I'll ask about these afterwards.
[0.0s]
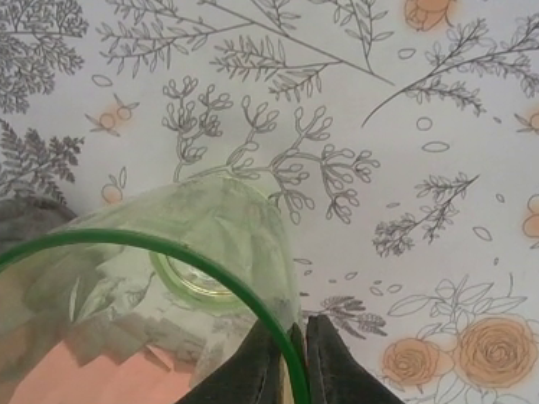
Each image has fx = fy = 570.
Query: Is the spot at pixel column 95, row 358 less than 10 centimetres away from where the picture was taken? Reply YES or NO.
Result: NO
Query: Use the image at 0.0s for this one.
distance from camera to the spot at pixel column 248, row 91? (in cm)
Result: 25.3 centimetres
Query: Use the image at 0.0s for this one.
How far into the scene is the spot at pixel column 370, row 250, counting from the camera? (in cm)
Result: 26.1 centimetres
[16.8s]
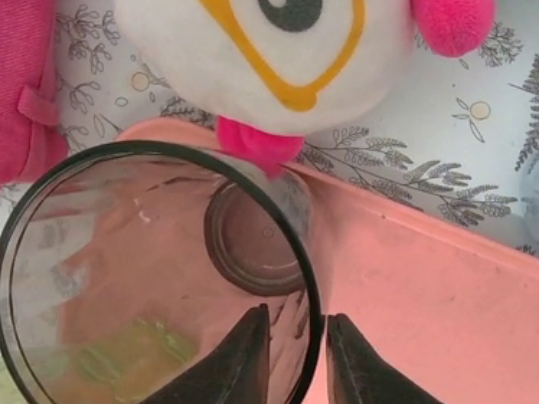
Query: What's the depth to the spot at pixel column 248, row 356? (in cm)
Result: 10.7 centimetres
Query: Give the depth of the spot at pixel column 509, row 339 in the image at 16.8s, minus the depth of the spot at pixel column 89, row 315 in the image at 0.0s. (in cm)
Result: 6.6 centimetres
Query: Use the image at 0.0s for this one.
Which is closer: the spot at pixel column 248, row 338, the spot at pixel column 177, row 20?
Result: the spot at pixel column 248, row 338
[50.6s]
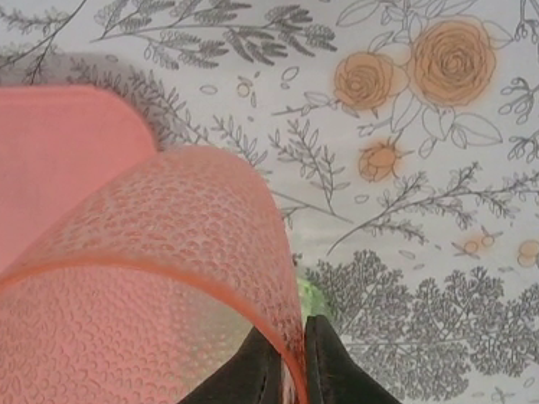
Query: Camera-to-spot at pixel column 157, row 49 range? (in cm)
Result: 27.4 centimetres
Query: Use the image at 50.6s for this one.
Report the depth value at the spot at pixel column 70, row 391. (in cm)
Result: 14.4 centimetres
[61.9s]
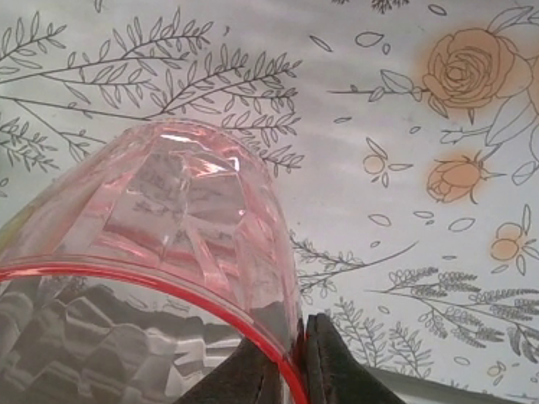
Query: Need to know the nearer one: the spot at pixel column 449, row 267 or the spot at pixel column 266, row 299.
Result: the spot at pixel column 266, row 299
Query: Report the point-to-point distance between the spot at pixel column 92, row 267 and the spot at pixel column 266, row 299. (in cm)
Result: 3.5 centimetres
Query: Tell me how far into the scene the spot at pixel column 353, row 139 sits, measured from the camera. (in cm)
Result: 19.9 centimetres
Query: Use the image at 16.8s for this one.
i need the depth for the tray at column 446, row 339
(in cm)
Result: 25.4 centimetres
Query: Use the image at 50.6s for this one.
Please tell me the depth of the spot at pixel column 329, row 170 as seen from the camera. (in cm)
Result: 28.3 centimetres
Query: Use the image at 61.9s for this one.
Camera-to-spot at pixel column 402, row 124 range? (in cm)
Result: 19.5 centimetres
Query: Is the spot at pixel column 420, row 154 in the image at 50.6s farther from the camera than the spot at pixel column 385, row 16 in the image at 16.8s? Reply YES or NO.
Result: YES
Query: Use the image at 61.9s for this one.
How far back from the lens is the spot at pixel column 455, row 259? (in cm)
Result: 22.0 centimetres
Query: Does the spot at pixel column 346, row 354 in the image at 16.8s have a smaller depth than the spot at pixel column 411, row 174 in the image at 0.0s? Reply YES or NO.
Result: YES
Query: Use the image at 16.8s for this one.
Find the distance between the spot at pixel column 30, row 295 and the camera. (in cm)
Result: 15.6 centimetres
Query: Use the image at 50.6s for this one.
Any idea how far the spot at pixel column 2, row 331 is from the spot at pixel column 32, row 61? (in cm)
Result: 18.6 centimetres
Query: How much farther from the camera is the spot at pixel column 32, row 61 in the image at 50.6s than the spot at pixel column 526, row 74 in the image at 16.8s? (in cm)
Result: 3.9 centimetres
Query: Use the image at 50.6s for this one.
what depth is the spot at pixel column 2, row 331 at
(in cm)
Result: 13.1 centimetres
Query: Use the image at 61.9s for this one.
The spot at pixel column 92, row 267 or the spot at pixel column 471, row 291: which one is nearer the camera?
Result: the spot at pixel column 92, row 267
